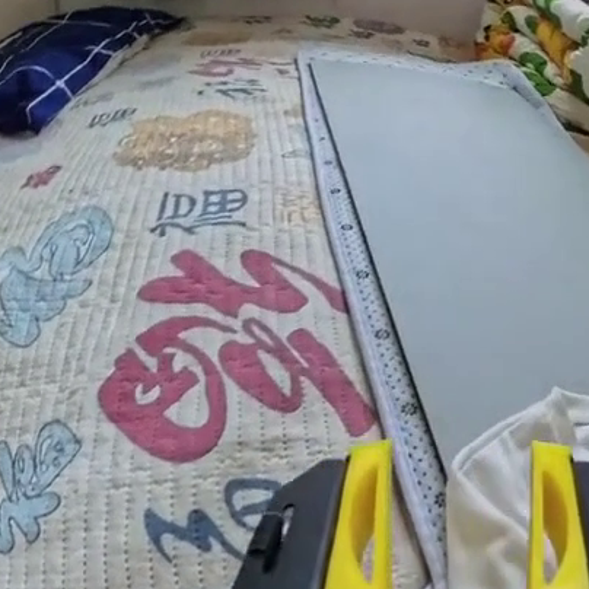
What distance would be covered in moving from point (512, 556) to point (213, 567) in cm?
17.9

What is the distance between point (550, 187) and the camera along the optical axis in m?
0.510

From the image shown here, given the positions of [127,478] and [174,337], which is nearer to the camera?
[127,478]

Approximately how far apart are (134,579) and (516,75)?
1121 mm

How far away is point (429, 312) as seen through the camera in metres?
0.318

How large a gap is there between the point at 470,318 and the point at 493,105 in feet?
2.037

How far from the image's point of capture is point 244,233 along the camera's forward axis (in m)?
0.401

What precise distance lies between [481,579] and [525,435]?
106 millimetres

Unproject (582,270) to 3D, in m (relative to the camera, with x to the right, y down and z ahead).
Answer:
(0.303, -0.046, 0.379)

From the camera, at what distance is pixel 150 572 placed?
0.663 ft

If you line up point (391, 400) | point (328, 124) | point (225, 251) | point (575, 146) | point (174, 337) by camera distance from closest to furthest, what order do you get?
point (391, 400) < point (174, 337) < point (225, 251) < point (328, 124) < point (575, 146)

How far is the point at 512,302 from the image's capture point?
0.331 m

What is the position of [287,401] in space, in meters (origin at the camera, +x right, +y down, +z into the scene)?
(-0.006, 0.071, 0.277)

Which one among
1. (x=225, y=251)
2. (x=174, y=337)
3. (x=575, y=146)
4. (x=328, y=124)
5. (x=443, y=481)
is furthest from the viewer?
(x=575, y=146)

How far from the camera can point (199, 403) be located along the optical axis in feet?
0.905

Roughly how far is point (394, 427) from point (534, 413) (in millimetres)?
104

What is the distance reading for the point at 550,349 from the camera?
29.4 cm

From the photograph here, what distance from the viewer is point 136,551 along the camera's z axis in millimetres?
209

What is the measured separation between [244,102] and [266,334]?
0.473 m

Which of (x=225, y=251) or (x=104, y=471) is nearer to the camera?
(x=104, y=471)

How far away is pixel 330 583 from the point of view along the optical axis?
0.066 metres

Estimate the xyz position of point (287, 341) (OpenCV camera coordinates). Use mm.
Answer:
(-5, 34, 311)
